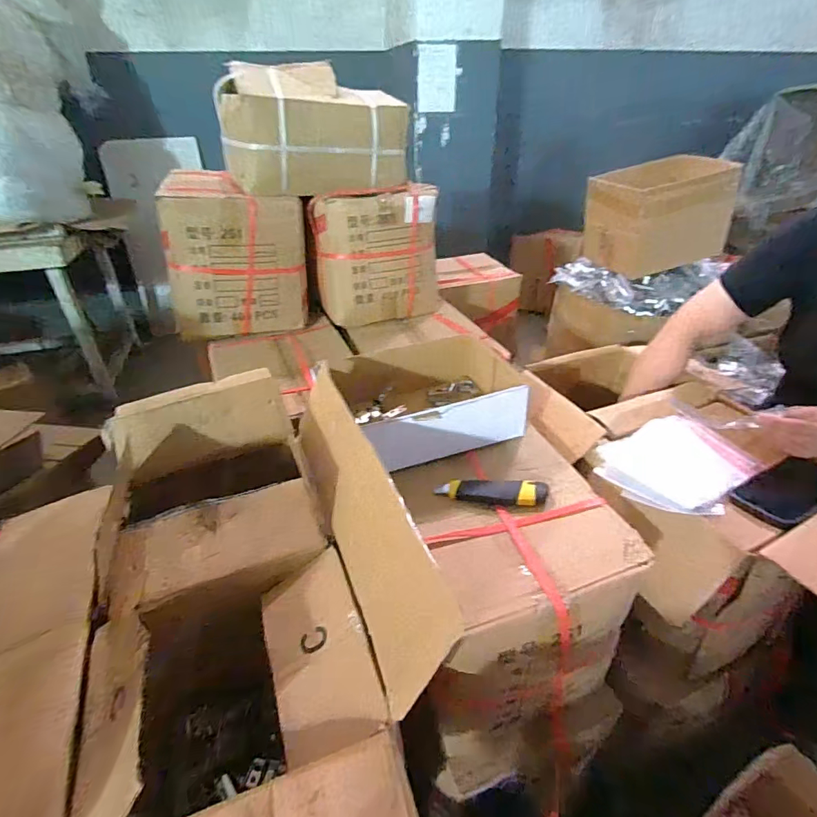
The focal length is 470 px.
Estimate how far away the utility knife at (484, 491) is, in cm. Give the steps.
Edge pixels: (434, 491), (548, 494)
Actual size parallel to the image plane ≈ 16.1 cm
Size in the image = √((548 − 434)² + (494 − 491)²) = 114 px
Distance from the camera = focal length × actual size ÷ size in the image = 470 × 16.1 ÷ 114 = 66.4 cm
